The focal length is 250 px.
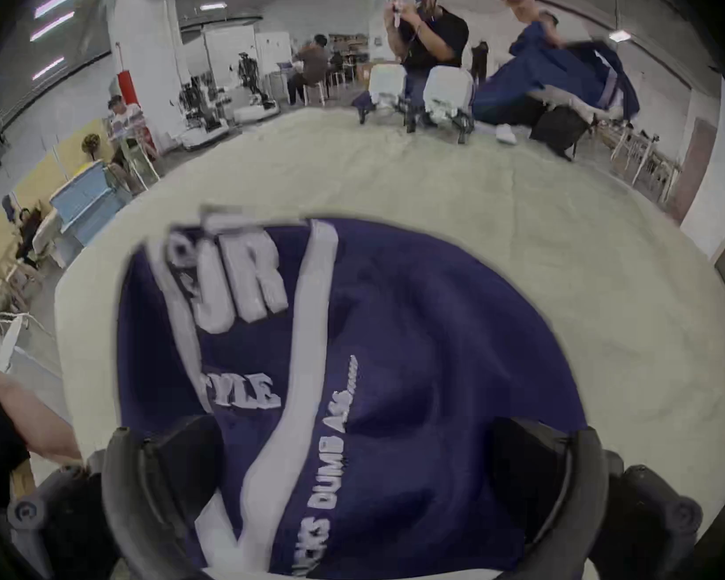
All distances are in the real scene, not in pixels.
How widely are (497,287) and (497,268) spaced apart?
0.15 meters

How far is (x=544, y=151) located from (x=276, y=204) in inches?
30.10

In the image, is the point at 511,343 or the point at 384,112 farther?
the point at 384,112

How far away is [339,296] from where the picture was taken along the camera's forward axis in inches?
4.98

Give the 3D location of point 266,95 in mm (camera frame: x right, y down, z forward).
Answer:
(-1324, -2790, 2712)

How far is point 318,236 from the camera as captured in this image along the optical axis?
0.14 m

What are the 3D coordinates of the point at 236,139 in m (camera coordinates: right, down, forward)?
(-0.413, -0.509, 0.673)

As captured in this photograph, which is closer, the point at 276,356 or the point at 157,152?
the point at 276,356

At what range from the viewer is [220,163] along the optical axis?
525 mm

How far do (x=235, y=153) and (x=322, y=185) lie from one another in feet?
1.29

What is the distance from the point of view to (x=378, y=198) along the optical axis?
342 millimetres

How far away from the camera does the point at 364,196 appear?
1.138 ft

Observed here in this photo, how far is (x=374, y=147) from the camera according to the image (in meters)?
0.48

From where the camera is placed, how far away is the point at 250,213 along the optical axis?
0.34 meters

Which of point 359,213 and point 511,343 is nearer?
point 511,343

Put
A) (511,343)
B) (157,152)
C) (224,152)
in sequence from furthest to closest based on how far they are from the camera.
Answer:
(157,152)
(224,152)
(511,343)

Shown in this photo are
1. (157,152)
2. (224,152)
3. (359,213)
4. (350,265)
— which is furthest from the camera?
(157,152)

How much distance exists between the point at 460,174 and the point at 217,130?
3.34 meters

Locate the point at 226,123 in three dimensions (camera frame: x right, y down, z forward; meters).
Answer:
(-1.697, -2.159, 2.437)

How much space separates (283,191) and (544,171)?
560 mm

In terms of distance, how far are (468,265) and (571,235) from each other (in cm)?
30.6

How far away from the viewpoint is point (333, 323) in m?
0.12

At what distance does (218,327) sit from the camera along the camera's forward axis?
13.8 centimetres
